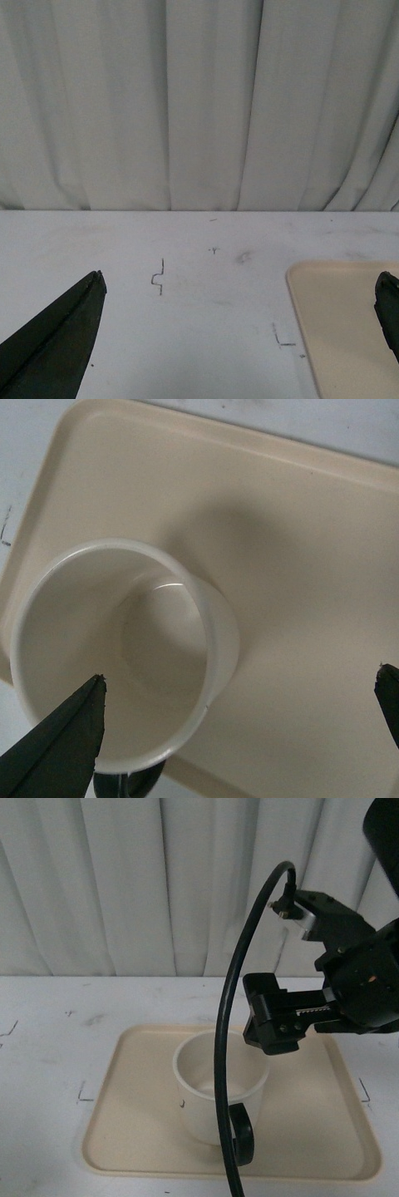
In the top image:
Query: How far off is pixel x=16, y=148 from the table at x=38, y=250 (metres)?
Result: 0.156 metres
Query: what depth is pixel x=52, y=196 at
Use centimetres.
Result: 56.0 centimetres
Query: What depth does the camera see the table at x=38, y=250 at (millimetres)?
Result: 498 millimetres
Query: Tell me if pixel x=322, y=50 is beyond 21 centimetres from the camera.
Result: yes
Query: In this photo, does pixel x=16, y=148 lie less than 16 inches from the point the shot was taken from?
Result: no
